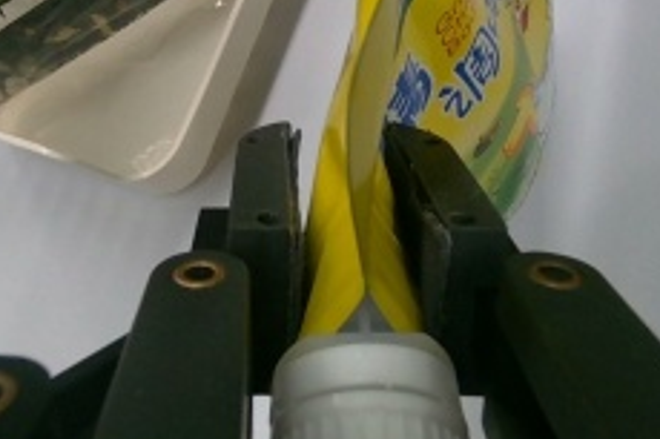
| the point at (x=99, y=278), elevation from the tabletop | 0.0 cm |
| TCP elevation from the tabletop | 16.6 cm |
